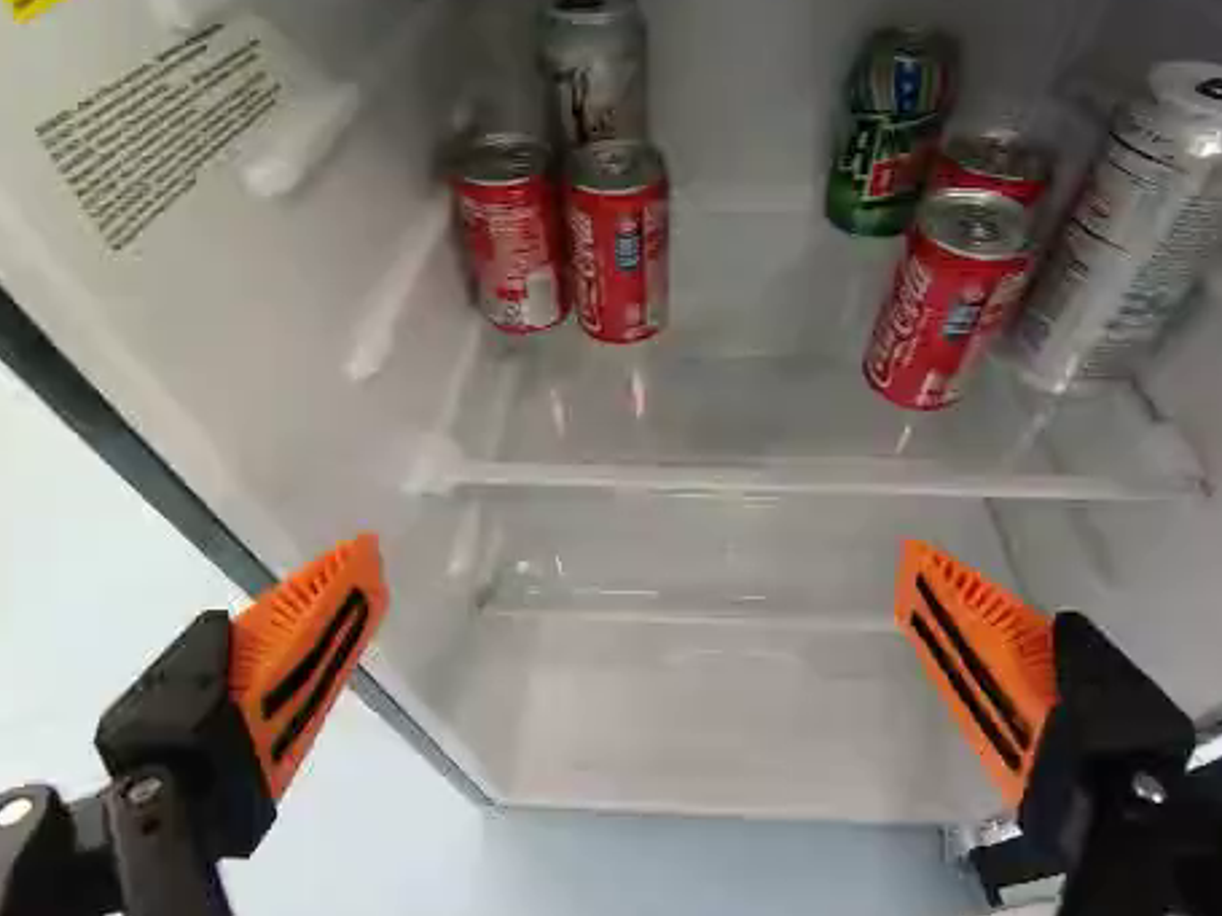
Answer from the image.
In this photo, the way the silver can at (1196, 146) must go, left or right, to reach the red can at (957, 283) is left.
Vertical direction of the red can at (957, 283) from the green can at (898, 95) in the frame: down
Horizontal move in the image needed to bring the green can at (898, 95) to the silver can at (1196, 146): right.
The depth of the silver can at (1196, 146) relative to the green can at (898, 95), from the camera's perspective: closer.
